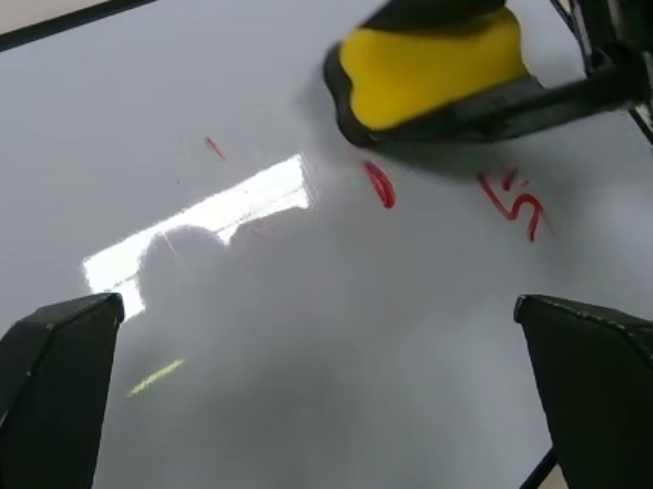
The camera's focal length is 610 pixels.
Operator: i need the depth for the red squiggle at (518,204)
Use a full sentence.
Robot: The z-distance from the camera to the red squiggle at (518,204) is 221mm.
Operator: How much farther from the camera is the faint red tick at (215,147) than pixel (111,339)? Use a full sentence.
Robot: Depth-wise, the faint red tick at (215,147) exceeds pixel (111,339) by 73mm.
Operator: Estimate the distance from the camera to the short red stroke at (379,186). Use a full sentence.
Robot: The depth at the short red stroke at (379,186) is 196mm.
Operator: Checking: how far is the eraser at (434,65) from my camera right now? Use a full sentence.
Robot: The estimated depth of the eraser at (434,65) from the camera is 182mm.
Operator: Say which is nearer to the lens: pixel (181,150) or pixel (520,313). Use a full sentence.
Robot: From the camera's viewpoint, the closer of pixel (181,150) and pixel (520,313) is pixel (520,313).
Operator: For this image, determine the depth of pixel (529,333). Use a full sentence.
Robot: From the look of it, pixel (529,333) is 109mm from the camera.
Operator: Depth of pixel (379,241) from the viewer? Use a full sentence.
Robot: Relative to the camera, pixel (379,241) sits at a depth of 189mm.
Operator: Where along the depth axis is pixel (646,459), counting from the camera? Use a full sentence.
Robot: From the viewpoint of this photo, pixel (646,459) is 74mm away.
